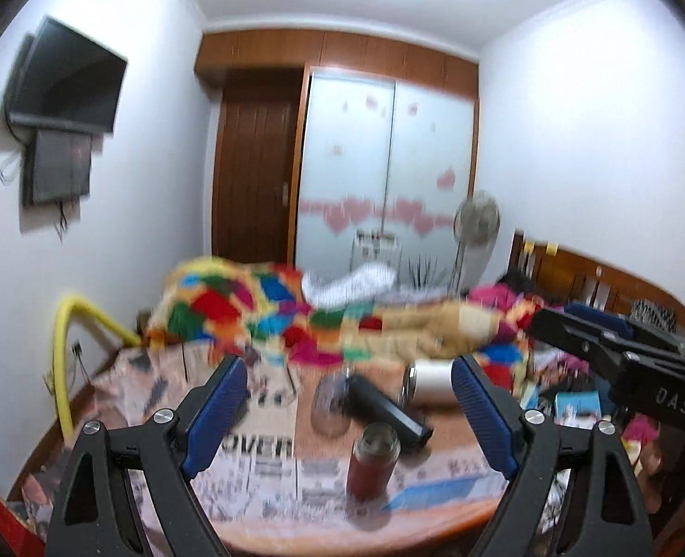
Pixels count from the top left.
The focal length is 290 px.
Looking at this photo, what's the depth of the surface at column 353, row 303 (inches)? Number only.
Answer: 42.7
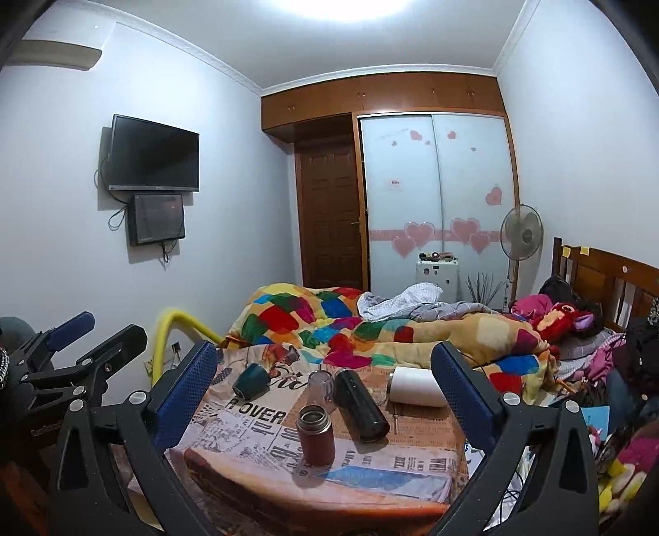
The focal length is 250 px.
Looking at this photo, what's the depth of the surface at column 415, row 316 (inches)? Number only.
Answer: 39.7
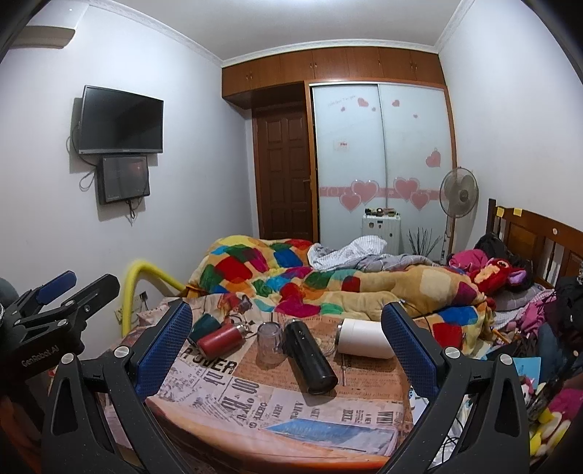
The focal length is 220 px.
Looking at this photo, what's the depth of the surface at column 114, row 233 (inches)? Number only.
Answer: 44.9
